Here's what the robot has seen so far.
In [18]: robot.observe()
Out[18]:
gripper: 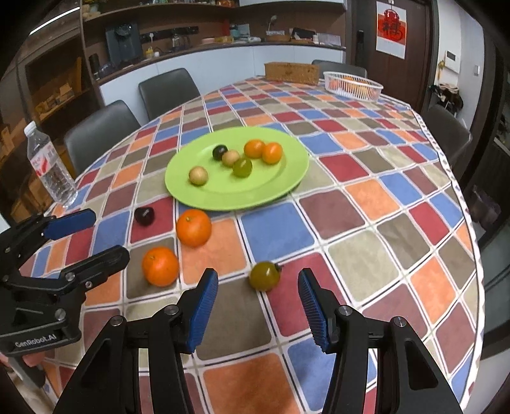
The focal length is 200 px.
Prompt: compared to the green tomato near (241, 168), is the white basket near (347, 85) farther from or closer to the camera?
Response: farther

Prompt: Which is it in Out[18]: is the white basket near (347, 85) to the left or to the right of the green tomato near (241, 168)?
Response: right

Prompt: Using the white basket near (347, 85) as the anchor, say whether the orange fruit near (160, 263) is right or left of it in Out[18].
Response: left

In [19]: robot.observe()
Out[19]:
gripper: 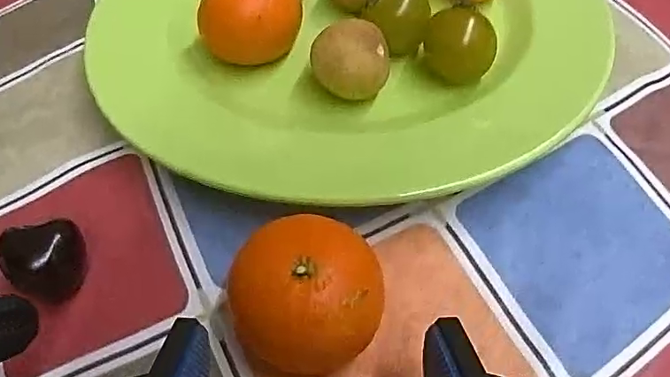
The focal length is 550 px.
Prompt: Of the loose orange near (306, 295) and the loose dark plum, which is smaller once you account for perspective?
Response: the loose dark plum

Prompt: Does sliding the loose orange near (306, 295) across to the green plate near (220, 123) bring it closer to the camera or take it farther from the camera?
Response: farther

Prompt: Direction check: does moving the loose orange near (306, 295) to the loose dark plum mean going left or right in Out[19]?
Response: left

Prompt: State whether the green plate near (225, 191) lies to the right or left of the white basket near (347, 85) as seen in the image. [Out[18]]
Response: left

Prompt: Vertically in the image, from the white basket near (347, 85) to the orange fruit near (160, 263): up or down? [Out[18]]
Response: down

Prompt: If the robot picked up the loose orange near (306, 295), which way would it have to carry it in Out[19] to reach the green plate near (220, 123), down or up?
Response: up

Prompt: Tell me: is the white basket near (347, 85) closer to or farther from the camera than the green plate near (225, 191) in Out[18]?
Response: farther

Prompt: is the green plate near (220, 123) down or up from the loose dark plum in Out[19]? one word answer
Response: up

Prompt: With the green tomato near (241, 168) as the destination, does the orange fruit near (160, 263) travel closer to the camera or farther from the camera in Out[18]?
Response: farther

